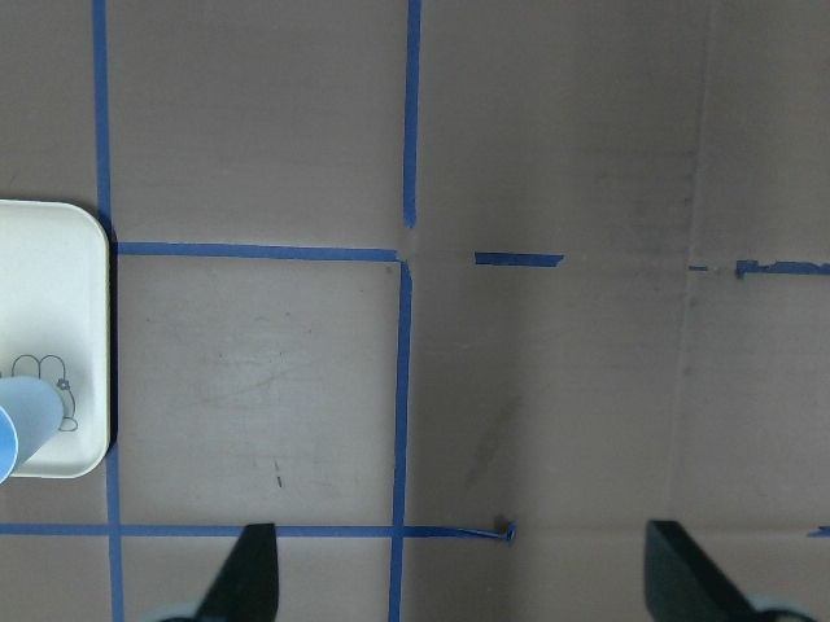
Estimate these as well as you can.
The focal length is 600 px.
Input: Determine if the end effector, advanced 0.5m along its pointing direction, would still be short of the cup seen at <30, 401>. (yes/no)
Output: No.
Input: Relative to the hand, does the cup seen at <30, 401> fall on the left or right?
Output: Left!
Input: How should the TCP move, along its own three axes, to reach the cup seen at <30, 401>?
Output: 0.300m left / 0.037m down / 0.281m forward.
